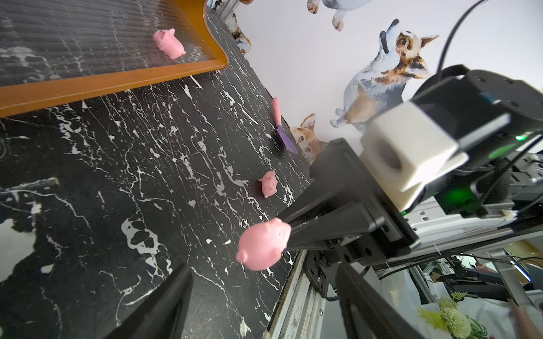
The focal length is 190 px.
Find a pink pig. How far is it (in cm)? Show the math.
Pixel: (264, 239)
Edge pixels: (242, 233), (281, 252)
Apparent size = √((281 - 242)² + (252 - 233)²) = 43 px
Physical size ≈ 2.7 cm
Depth = focal length · physical size / apparent size = 190 · 2.7 / 43 = 11.9 cm
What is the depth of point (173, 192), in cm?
24.0
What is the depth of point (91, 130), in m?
0.20
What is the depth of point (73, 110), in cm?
19.6
